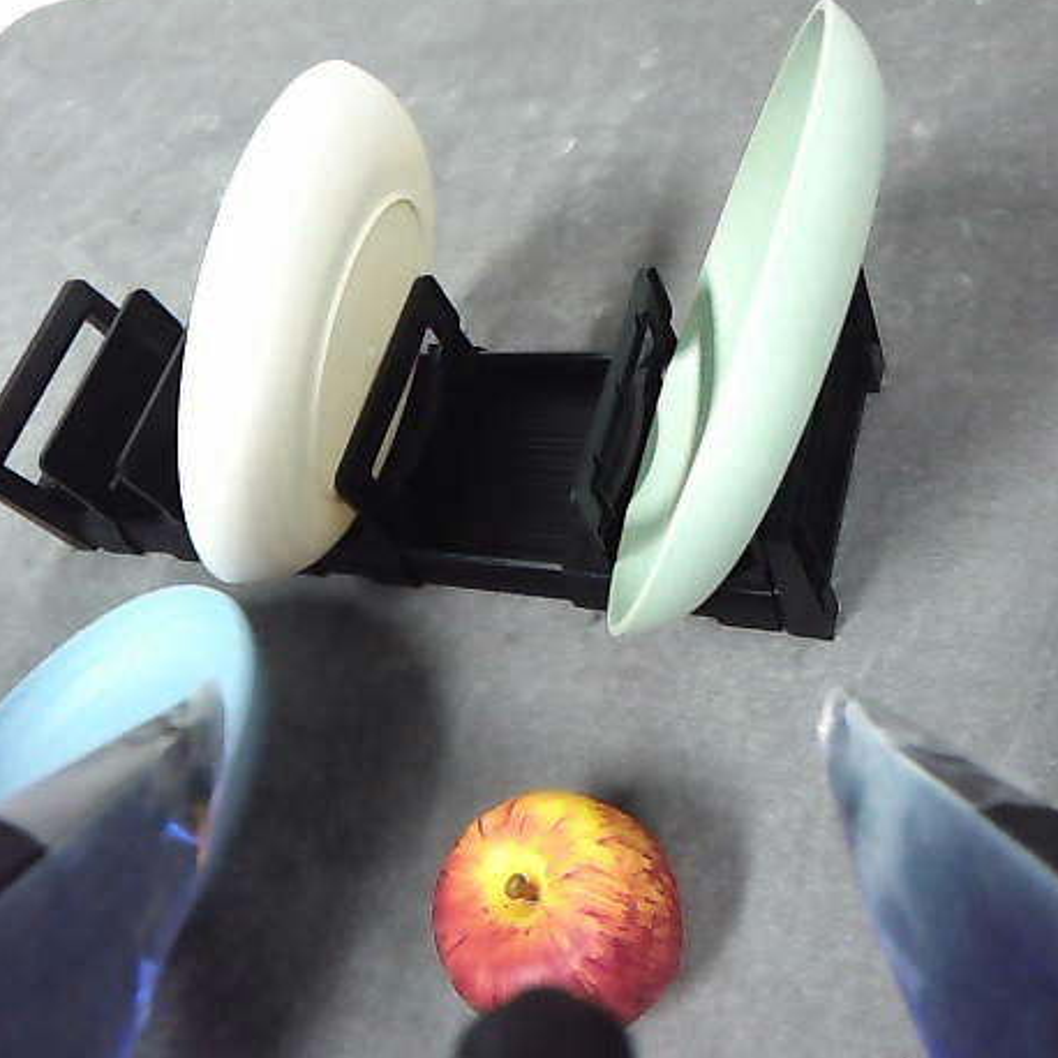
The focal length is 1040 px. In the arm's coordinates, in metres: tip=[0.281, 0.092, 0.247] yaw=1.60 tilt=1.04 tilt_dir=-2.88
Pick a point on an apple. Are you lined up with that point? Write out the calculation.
Apple: pixel (557, 904)
Spot straight below the gripper: (803, 1036)
Offset right in the image ~ -0.055 m
Offset up in the image ~ 0.026 m
Image right, in the arm's axes = (cos(yaw), sin(yaw)) = (cos(1.60), sin(1.60)) = (-0.029, 1.000)
Image up, in the arm's axes = (-sin(yaw), cos(yaw)) = (-1.000, -0.029)
Move = offset right * image right + offset up * image up = -0.055 * (-0.029, 1.000) + 0.026 * (-1.000, -0.029) = (-0.024, -0.056) m
New position = tip + move = (0.281, 0.092) + (-0.024, -0.056) = (0.257, 0.036) m
Length of the move = sqrt((-0.024)**2 + (-0.056)**2) = 0.061 m
Lined up (within 0.02 m)? 0.061 >= 0.02, so no
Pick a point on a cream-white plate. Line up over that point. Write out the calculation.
Cream-white plate: pixel (306, 315)
Spot straight below the gripper: (803, 1036)
Offset right in the image ~ -0.104 m
Offset up in the image ~ 0.184 m
Image right, in the arm's axes = (cos(yaw), sin(yaw)) = (cos(1.60), sin(1.60)) = (-0.029, 1.000)
Image up, in the arm's axes = (-sin(yaw), cos(yaw)) = (-1.000, -0.029)
Move = offset right * image right + offset up * image up = -0.104 * (-0.029, 1.000) + 0.184 * (-1.000, -0.029) = (-0.181, -0.109) m
New position = tip + move = (0.281, 0.092) + (-0.181, -0.109) = (0.100, -0.017) m
Length of the move = sqrt((-0.181)**2 + (-0.109)**2) = 0.211 m
Already lined up (within 0.02 m)? 0.211 >= 0.02, so no
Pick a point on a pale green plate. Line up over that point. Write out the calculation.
Pale green plate: pixel (754, 315)
Spot straight below the gripper: (803, 1036)
Offset right in the image ~ 0.032 m, ignoring height (the point only appears left of the landing spot because of the viewpoint)
Offset up in the image ~ 0.119 m
Image right, in the arm's axes = (cos(yaw), sin(yaw)) = (cos(1.60), sin(1.60)) = (-0.029, 1.000)
Image up, in the arm's axes = (-sin(yaw), cos(yaw)) = (-1.000, -0.029)
Move = offset right * image right + offset up * image up = 0.032 * (-0.029, 1.000) + 0.119 * (-1.000, -0.029) = (-0.120, 0.029) m
New position = tip + move = (0.281, 0.092) + (-0.120, 0.029) = (0.161, 0.121) m
Length of the move = sqrt((-0.120)**2 + 0.029**2) = 0.123 m
Already lined up (within 0.02 m)? 0.123 >= 0.02, so no
